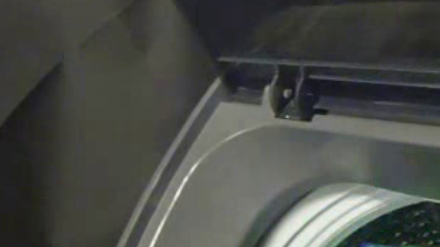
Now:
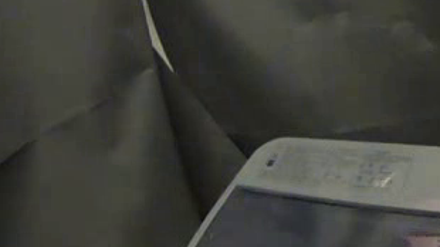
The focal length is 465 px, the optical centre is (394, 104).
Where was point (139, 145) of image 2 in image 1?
[173, 49]
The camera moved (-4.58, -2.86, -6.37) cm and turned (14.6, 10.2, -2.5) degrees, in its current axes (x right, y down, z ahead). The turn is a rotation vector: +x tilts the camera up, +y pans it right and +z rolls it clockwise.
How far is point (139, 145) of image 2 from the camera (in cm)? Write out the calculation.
Match in image 1: (173, 49)
Lens distortion: too large to triangulate
Estimated depth ~ 63.6 cm
